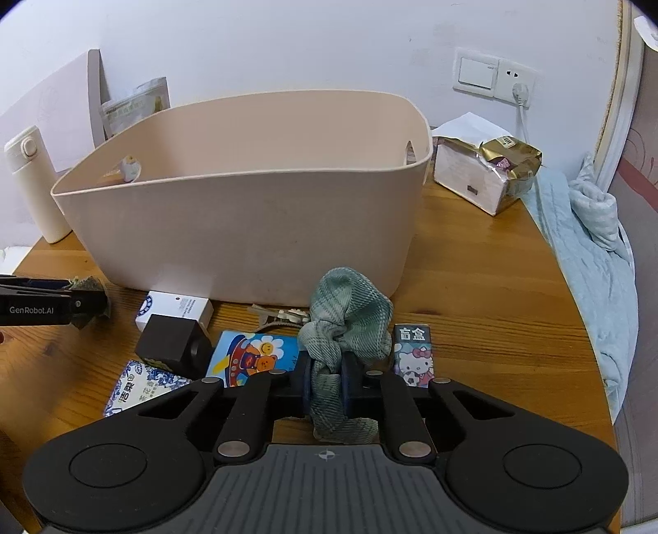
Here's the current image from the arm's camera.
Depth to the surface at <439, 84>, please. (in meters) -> 0.461 meters
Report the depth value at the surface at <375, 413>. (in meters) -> 0.088 meters
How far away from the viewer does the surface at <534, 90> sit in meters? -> 0.414 meters
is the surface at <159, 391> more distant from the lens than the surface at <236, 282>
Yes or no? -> no
